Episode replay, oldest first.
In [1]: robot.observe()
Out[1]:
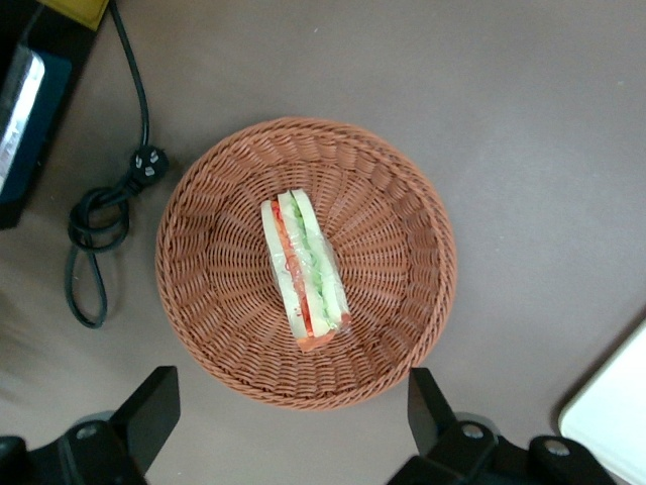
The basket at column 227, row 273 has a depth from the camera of 426 mm.
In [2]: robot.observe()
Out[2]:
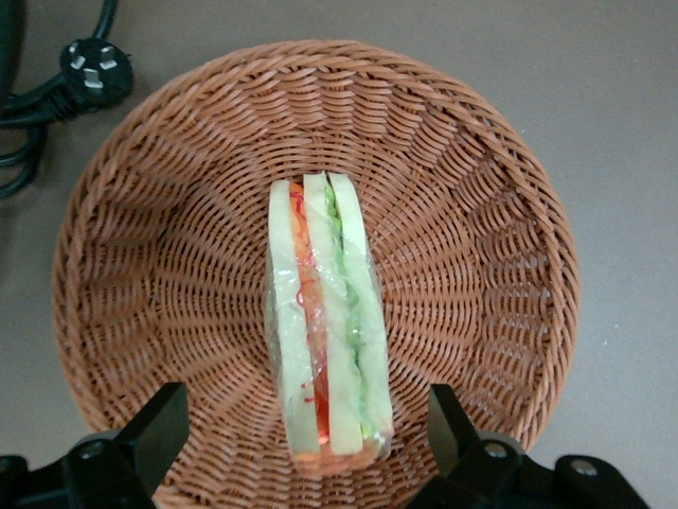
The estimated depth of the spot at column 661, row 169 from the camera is 275 mm.
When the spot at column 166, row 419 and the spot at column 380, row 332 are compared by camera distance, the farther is the spot at column 380, row 332.
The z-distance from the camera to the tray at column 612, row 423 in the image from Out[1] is 452 mm.
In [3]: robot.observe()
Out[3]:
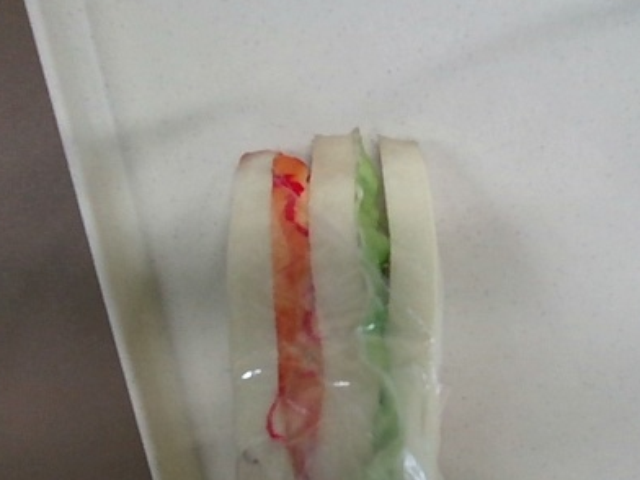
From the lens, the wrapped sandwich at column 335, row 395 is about 123 mm away.
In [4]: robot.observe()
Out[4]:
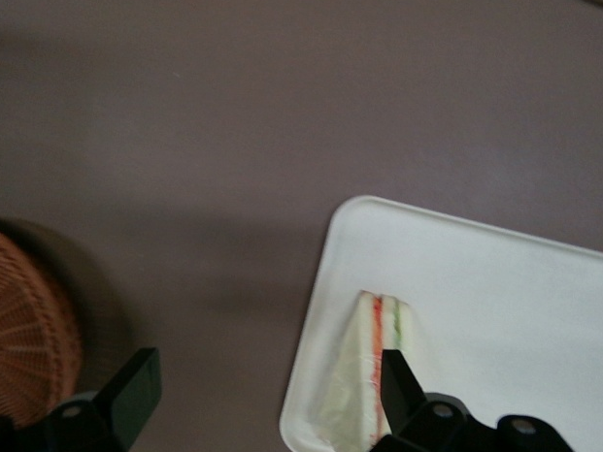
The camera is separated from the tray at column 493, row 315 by 347 mm.
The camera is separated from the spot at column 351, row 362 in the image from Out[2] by 173 mm.
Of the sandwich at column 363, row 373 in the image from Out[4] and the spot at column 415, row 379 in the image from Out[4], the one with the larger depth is the sandwich at column 363, row 373 in the image from Out[4].
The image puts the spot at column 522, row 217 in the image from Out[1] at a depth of 412 mm.
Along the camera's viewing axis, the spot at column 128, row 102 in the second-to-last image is 190 mm out.
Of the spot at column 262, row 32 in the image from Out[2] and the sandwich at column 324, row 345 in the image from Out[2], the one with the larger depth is the spot at column 262, row 32 in the image from Out[2].
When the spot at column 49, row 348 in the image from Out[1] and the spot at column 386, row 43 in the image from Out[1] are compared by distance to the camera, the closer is the spot at column 386, row 43 in the image from Out[1].
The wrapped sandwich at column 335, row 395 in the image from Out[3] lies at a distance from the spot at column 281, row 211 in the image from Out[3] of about 53 mm.
